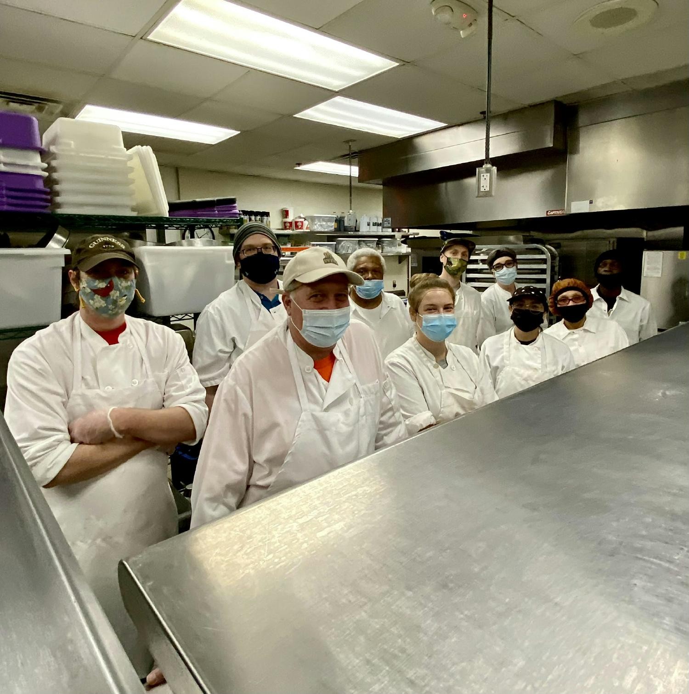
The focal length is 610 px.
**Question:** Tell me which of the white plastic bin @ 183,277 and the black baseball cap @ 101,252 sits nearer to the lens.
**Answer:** The black baseball cap.

